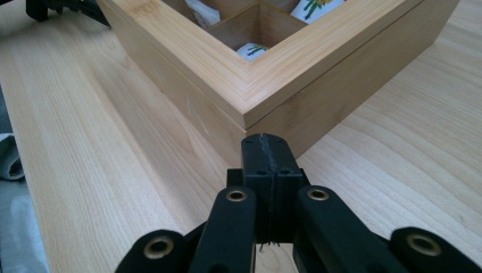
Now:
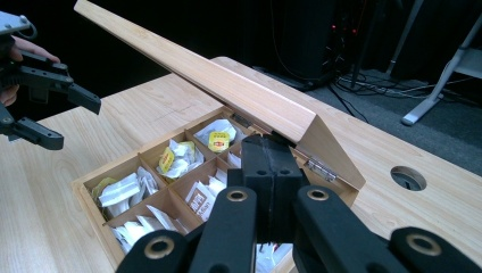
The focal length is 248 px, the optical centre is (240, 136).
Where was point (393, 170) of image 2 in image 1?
out of view
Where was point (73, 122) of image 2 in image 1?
out of view
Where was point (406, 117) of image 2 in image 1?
out of view
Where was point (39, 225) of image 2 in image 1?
[73, 62]
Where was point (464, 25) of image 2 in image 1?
out of view
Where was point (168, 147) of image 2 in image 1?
out of view
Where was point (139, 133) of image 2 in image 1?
out of view
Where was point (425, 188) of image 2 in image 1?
out of view
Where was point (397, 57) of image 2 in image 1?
out of view
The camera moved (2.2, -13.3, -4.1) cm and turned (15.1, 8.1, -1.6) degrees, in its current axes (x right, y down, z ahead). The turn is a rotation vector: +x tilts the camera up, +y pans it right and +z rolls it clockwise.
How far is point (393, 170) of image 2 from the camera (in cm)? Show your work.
In image 1: out of view, so can't triangulate
Depth ≈ 40.0 cm
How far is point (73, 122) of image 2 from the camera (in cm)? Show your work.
In image 1: out of view, so can't triangulate
Depth ≈ 47.8 cm
